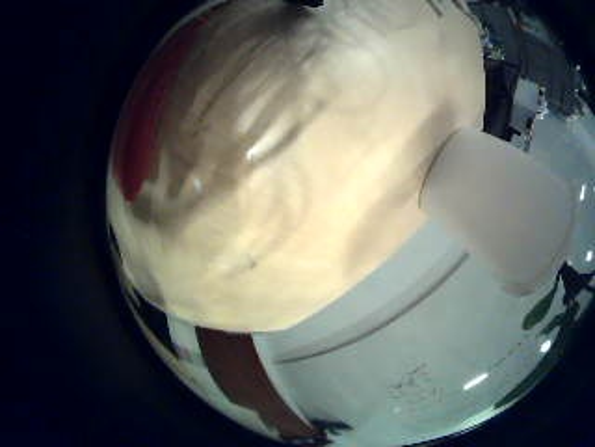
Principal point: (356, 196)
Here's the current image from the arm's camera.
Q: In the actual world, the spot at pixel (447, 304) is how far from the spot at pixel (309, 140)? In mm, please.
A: Around 799 millimetres.
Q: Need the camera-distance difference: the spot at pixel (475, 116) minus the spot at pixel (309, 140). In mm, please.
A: It's 89 millimetres deeper.
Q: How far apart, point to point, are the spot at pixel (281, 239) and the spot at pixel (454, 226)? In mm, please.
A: 199 millimetres
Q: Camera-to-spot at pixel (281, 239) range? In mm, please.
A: Roughly 112 millimetres from the viewpoint.
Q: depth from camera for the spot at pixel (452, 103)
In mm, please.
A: 126 millimetres from the camera.
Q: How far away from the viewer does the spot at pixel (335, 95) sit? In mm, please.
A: 72 millimetres from the camera.
